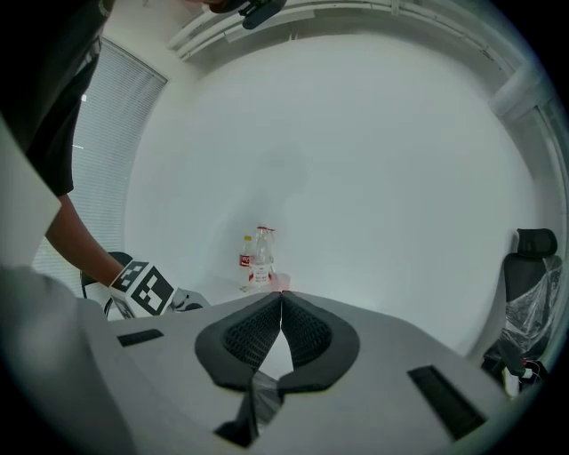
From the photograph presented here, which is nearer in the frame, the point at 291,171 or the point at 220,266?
the point at 291,171

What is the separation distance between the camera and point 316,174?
19.50 inches

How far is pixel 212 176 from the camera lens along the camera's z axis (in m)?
0.65

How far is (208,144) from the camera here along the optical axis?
669 mm

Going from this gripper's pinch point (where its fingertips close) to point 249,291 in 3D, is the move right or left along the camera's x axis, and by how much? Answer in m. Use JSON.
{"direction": "left", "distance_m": 0.136}

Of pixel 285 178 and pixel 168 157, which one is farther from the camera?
pixel 168 157

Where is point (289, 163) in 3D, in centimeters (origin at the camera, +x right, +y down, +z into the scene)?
(2.4, -25.8, 52.6)

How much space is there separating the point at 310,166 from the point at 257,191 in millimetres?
246

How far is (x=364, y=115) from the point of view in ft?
1.41

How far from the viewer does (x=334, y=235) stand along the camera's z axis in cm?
47.8

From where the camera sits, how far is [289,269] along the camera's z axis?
52.7 centimetres

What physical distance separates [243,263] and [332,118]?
0.73 m

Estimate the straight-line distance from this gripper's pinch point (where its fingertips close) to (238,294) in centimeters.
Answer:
52.0

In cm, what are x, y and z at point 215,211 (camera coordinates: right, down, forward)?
(-34.4, -7.2, 63.4)

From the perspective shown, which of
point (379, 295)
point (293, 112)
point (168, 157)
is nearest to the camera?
point (379, 295)

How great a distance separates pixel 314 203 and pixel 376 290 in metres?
0.42

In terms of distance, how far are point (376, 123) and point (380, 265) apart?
58.5 centimetres

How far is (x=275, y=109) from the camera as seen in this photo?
0.55m

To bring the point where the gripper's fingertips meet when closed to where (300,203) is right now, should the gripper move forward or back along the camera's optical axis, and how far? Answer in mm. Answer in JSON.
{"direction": "forward", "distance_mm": 407}

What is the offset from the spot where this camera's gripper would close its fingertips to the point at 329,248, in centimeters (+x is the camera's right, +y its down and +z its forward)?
(17.8, 3.0, 37.7)

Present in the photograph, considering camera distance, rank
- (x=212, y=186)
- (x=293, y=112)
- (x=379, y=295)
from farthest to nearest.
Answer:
1. (x=212, y=186)
2. (x=293, y=112)
3. (x=379, y=295)

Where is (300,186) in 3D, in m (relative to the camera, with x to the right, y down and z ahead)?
(0.068, -0.158, 0.512)

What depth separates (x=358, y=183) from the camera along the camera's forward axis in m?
0.45

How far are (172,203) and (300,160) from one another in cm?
87.3

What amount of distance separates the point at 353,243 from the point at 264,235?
0.34 metres

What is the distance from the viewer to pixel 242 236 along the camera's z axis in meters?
0.59

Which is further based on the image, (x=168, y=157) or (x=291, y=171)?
(x=168, y=157)
